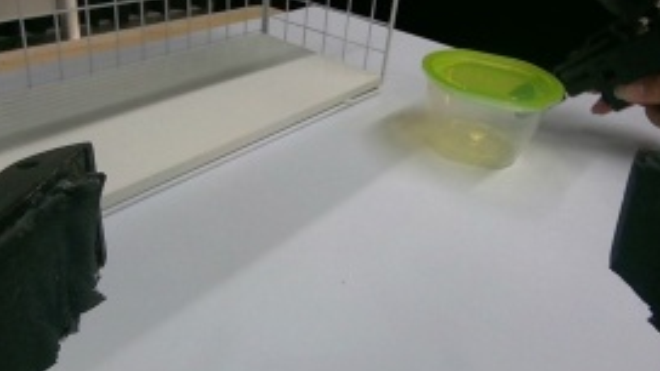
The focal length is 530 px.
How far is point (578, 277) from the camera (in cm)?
29.6
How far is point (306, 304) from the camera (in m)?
0.257
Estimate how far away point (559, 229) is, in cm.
33.7
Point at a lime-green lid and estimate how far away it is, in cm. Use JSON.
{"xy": [488, 78], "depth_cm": 43.9}
